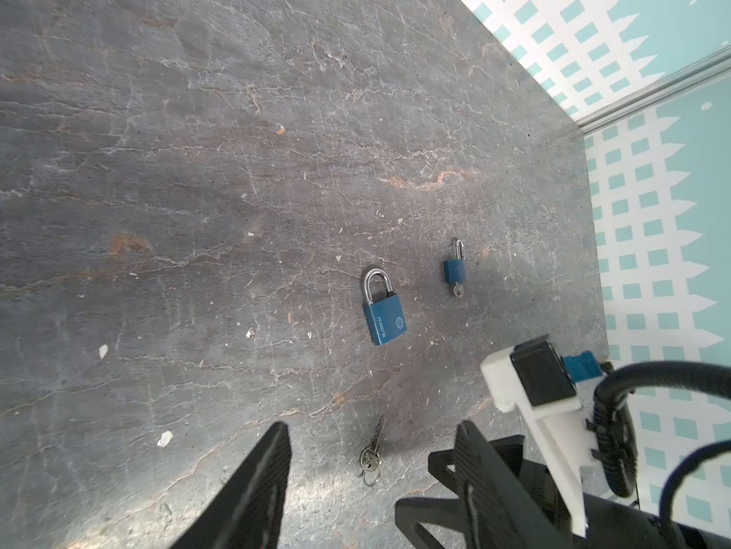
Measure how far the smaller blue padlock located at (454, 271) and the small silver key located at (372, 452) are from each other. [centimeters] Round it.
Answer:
20
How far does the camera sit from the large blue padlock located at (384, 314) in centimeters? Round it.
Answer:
28
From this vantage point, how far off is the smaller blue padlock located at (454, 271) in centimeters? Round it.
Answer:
35
